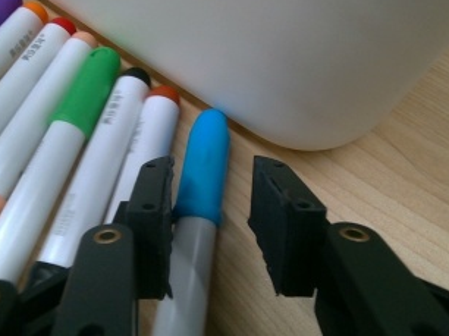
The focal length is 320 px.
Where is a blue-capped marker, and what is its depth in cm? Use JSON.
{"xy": [181, 313], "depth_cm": 7.5}
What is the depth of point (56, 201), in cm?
12.4
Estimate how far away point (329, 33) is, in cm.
8.0
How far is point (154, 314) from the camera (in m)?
0.078
